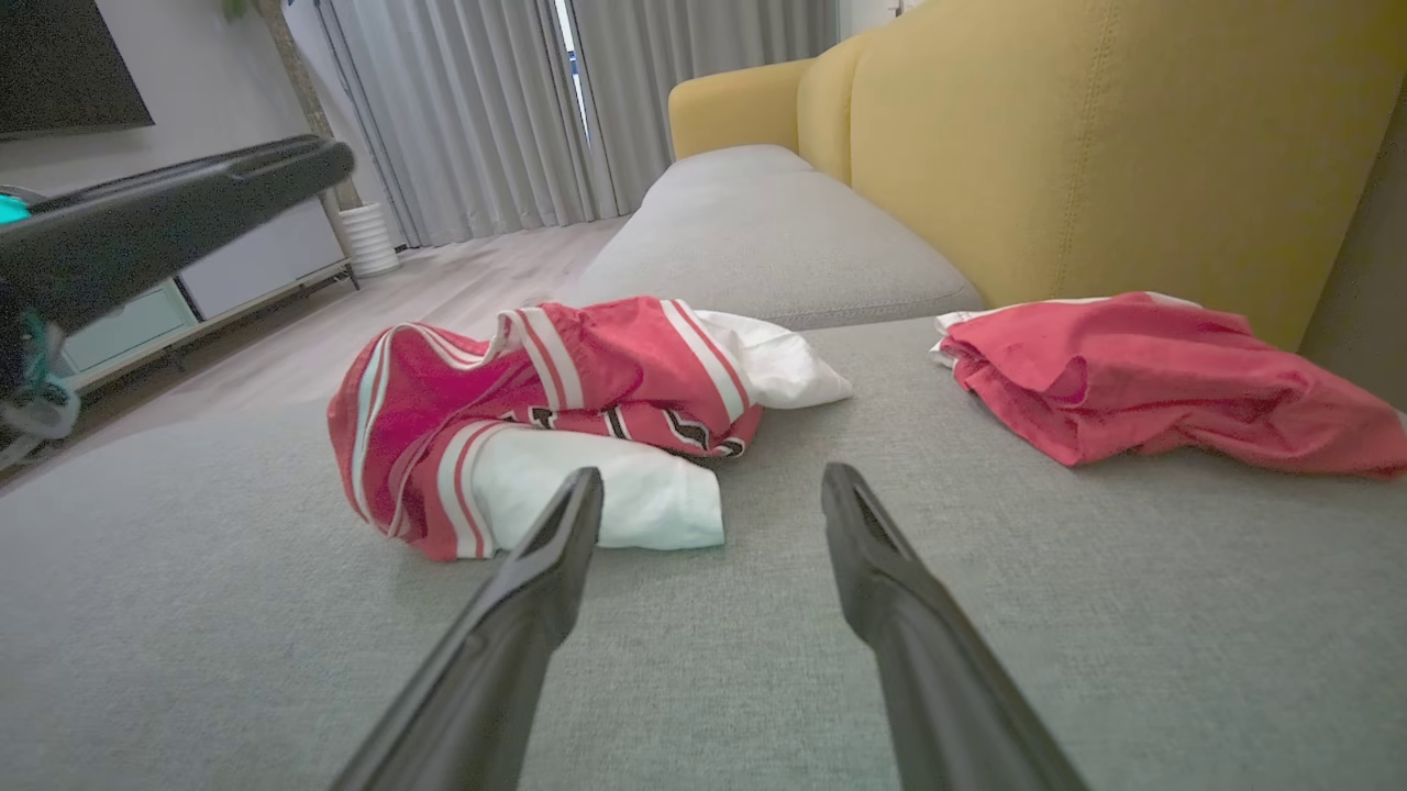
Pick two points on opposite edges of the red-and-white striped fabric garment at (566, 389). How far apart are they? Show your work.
Actual size ≈ 17.3 cm
Opposite edges: (343, 481), (706, 332)
Size in the image = √((706 - 343)² + (481 - 332)²) = 392 px
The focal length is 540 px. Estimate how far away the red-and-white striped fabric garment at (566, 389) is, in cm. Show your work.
Depth = focal length · actual size / size in the image = 540 · 17.3 / 392 = 23.8 cm
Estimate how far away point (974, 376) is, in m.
0.302
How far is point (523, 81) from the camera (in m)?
3.255
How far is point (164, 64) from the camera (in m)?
2.199
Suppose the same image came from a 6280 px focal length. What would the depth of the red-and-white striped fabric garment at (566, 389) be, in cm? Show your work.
Depth = focal length · actual size / size in the image = 6280 · 17.3 / 392 = 277.2 cm
